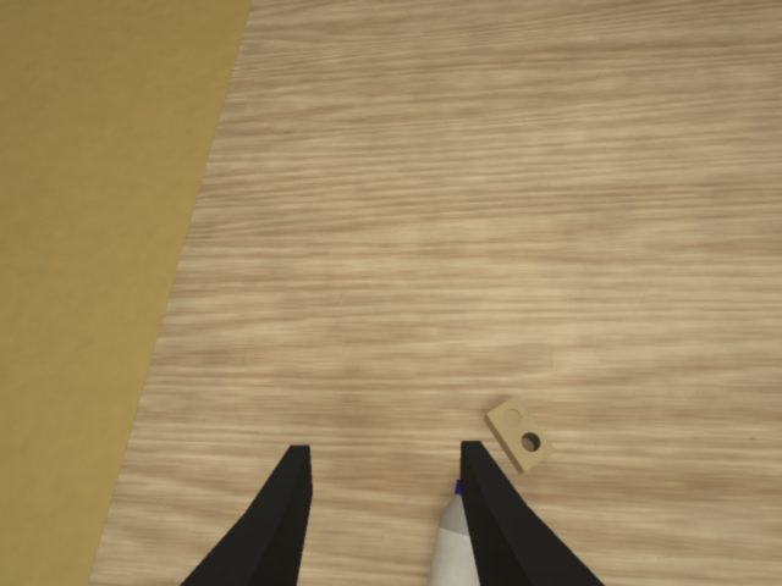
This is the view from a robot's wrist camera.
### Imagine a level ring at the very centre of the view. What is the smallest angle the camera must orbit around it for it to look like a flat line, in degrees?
63 degrees.

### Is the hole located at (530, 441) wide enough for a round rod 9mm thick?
Yes.

